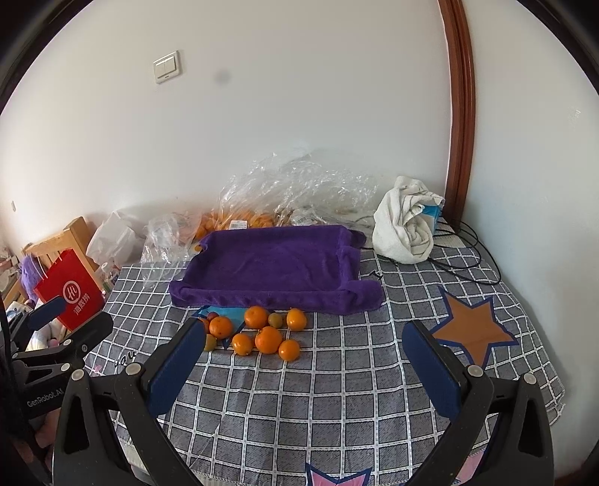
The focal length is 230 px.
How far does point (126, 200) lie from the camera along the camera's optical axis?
2.151 feet

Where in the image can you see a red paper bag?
(71, 295)

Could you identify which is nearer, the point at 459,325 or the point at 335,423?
the point at 335,423

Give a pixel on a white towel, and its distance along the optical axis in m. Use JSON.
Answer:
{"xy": [406, 228], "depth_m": 0.449}

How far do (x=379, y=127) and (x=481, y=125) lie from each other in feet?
0.963

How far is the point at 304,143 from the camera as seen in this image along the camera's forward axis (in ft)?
1.841

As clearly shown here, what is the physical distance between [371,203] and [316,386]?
1.506 ft

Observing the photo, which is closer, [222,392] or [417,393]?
[417,393]

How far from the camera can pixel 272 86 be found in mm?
472

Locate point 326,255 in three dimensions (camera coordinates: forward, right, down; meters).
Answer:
(0.490, 0.048, 0.001)

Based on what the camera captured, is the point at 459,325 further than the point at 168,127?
No

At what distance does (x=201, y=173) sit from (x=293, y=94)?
34.8 centimetres

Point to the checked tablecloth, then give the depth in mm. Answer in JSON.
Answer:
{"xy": [318, 392], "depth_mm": 269}

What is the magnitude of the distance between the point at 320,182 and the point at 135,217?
696 millimetres

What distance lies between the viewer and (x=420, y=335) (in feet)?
0.301

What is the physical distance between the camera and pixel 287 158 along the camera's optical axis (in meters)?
0.583

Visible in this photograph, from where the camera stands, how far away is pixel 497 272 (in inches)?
16.45

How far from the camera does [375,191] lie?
1.838 ft

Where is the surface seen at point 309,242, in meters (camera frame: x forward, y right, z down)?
(0.529, 0.011, -0.028)

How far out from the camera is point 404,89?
0.452 metres

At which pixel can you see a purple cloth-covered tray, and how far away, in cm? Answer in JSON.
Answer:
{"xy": [273, 265], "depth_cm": 48.2}
